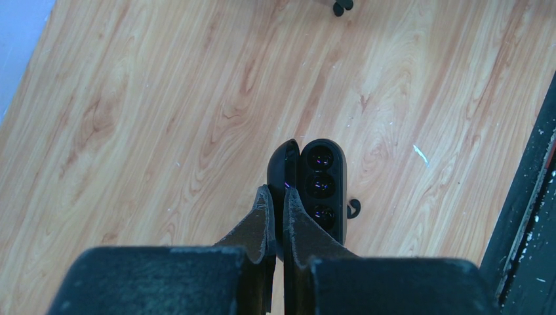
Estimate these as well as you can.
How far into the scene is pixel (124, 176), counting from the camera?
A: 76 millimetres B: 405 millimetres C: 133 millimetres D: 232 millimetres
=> B: 405 millimetres
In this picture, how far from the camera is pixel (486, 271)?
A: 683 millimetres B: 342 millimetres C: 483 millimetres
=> B: 342 millimetres
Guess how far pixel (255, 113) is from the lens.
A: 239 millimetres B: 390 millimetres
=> B: 390 millimetres
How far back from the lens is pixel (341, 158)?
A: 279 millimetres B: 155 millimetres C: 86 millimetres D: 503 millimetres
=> B: 155 millimetres
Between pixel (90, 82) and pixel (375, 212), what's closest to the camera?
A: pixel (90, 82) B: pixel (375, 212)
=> B: pixel (375, 212)
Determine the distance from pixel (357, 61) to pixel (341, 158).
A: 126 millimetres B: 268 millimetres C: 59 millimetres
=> B: 268 millimetres
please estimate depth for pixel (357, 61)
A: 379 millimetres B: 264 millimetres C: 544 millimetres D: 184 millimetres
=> A: 379 millimetres
